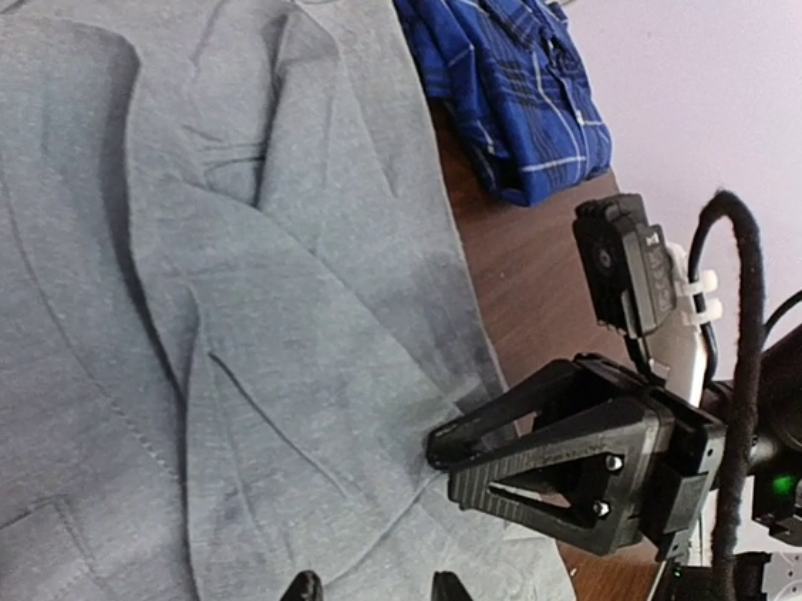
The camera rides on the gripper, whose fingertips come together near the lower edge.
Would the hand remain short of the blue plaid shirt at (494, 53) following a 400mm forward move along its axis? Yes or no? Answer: No.
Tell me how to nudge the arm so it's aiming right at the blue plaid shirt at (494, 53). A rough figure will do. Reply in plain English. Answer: Move the gripper 77mm to the right and 152mm up.
